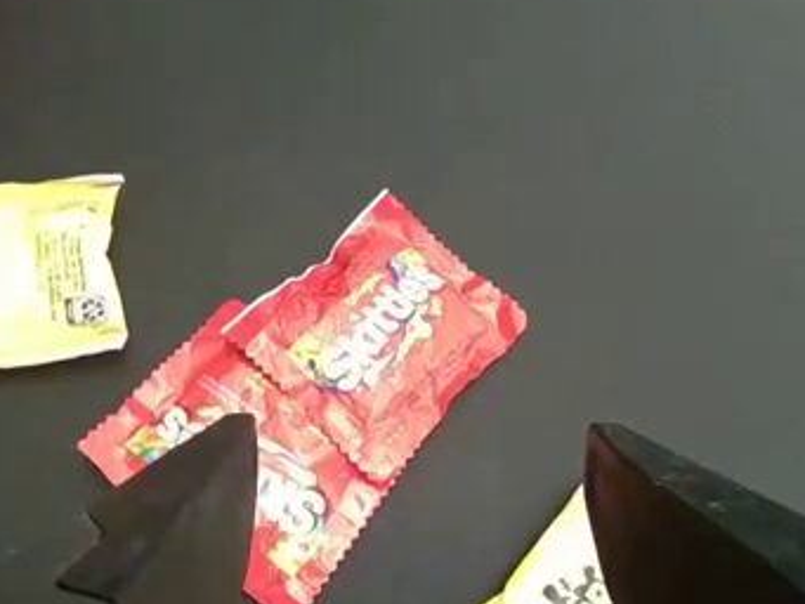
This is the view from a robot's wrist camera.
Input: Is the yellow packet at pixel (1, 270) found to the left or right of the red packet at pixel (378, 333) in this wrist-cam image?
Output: Left.
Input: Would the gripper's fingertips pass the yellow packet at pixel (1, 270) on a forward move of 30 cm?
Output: Yes.
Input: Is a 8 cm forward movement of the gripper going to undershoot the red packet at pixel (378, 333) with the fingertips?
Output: Yes.
